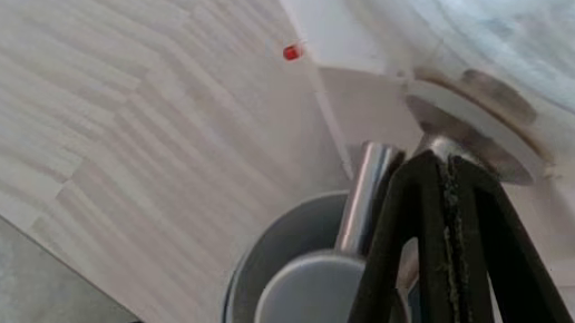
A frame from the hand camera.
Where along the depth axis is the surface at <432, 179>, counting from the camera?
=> 12.1 centimetres
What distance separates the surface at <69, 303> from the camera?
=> 116.6 centimetres
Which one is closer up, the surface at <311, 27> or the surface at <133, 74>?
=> the surface at <311, 27>
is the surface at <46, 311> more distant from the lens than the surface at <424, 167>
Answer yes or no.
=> yes
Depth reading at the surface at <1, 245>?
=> 120.8 centimetres
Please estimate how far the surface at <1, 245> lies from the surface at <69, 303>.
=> 15.1 centimetres
